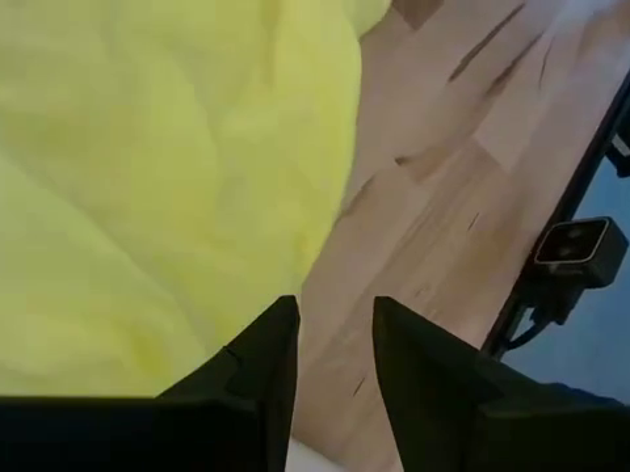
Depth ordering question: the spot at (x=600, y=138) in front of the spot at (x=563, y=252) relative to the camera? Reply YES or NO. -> NO
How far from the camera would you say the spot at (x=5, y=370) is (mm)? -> 172 mm
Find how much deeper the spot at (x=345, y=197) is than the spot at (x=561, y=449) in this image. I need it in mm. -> 249 mm
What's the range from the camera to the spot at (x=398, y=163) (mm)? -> 313 mm
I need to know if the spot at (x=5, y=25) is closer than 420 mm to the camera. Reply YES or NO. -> YES
